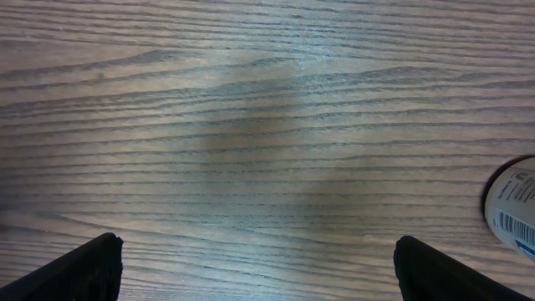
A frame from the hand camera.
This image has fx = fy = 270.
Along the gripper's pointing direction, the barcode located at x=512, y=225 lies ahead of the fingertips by 0.058 m.
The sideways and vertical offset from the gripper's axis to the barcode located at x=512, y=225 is 0.148 m right and 0.038 m down.
